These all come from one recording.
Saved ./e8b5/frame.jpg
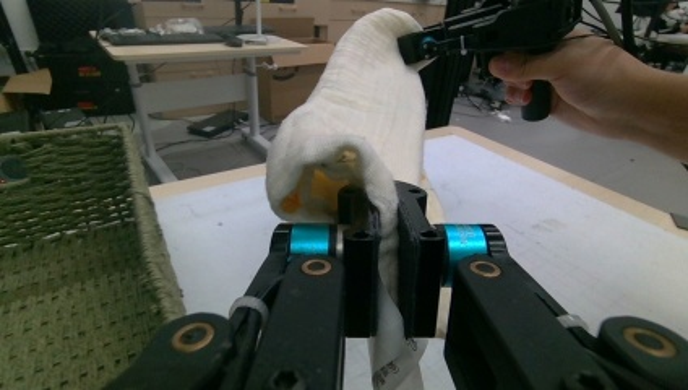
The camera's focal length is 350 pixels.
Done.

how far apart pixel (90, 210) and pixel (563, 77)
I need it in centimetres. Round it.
46
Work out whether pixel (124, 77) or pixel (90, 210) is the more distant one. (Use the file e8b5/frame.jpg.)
pixel (124, 77)
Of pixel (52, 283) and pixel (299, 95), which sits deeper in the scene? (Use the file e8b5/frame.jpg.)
pixel (299, 95)
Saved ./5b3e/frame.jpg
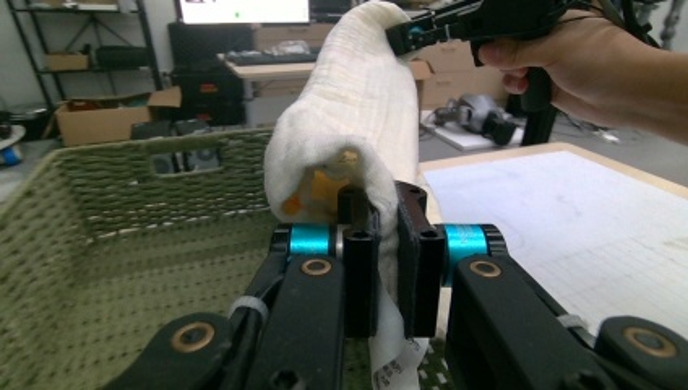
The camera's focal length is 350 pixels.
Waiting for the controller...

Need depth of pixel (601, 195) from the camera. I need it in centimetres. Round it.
56
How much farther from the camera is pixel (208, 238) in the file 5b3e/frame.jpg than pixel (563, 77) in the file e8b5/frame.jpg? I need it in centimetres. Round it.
16
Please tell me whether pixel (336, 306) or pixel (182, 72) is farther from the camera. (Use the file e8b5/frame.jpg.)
pixel (182, 72)
